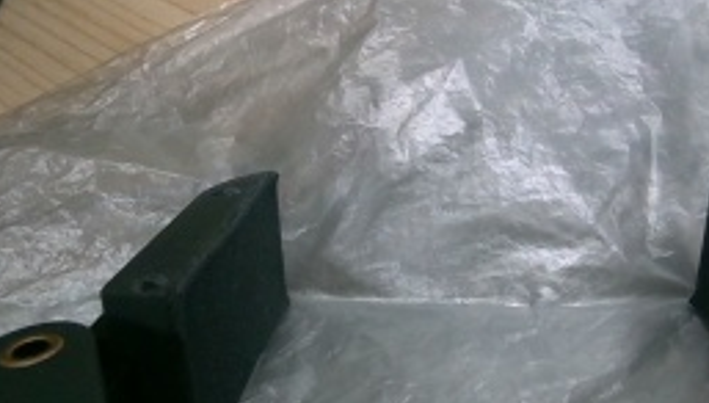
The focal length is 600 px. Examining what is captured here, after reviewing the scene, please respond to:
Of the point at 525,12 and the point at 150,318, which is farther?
the point at 525,12

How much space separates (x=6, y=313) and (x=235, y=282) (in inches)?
2.11

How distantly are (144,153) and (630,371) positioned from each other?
0.10m

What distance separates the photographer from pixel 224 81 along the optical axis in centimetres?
13.4

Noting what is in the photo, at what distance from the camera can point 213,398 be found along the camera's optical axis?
0.246ft

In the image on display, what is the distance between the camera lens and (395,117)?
0.404ft

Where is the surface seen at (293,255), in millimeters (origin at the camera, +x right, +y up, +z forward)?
(-11, -10, 113)

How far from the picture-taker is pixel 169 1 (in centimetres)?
14.7

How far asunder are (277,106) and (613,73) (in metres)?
0.07

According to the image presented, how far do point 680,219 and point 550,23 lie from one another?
0.05m

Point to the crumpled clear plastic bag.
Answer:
(522,103)

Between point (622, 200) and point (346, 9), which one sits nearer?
point (622, 200)

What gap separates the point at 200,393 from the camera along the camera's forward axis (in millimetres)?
72

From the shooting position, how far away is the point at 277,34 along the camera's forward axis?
13.8cm

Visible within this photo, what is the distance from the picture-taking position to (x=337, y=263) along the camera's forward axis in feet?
0.36

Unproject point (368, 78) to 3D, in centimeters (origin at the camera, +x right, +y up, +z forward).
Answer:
(0.3, 2.6, 12.9)

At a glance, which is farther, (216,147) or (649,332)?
(216,147)

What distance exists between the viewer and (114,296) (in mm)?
68
